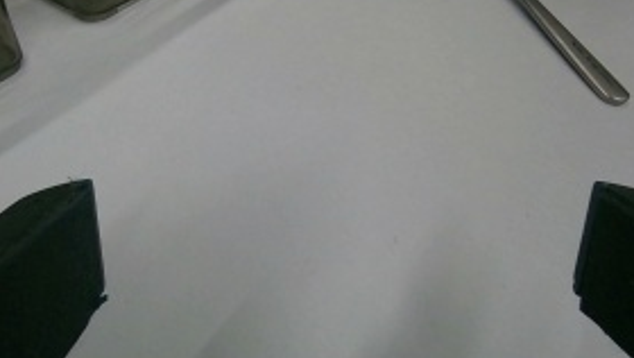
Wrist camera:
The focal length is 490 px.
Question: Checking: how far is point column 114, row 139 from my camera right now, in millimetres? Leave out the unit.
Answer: 167

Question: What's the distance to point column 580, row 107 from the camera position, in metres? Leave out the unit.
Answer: 0.212

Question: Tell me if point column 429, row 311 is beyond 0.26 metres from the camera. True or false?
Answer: false

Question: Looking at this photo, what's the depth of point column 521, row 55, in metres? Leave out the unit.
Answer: 0.231

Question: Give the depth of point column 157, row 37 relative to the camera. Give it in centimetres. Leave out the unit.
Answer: 20.5

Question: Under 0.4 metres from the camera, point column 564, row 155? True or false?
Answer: true

